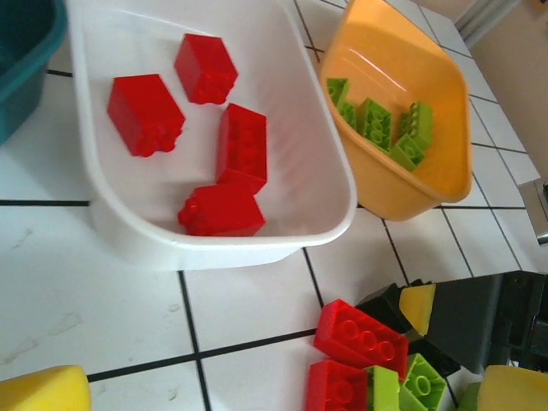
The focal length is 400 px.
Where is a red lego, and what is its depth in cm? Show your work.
Location: (146, 116)
Opposite edges: (117, 129), (172, 97)
Apparent span = √((172 - 117)² + (129 - 97)²) = 64 px
Physical span ≈ 4.1 cm
Distance = focal length · physical span / apparent span = 400 · 4.1 / 64 = 25.6 cm
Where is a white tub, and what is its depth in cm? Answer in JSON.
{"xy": [120, 36], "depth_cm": 29.8}
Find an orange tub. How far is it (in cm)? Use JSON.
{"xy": [393, 64], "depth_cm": 46.6}
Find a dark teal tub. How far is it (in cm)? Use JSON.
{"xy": [9, 36], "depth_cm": 23.4}
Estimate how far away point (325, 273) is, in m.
0.302
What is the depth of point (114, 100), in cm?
24.9
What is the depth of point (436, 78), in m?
0.458
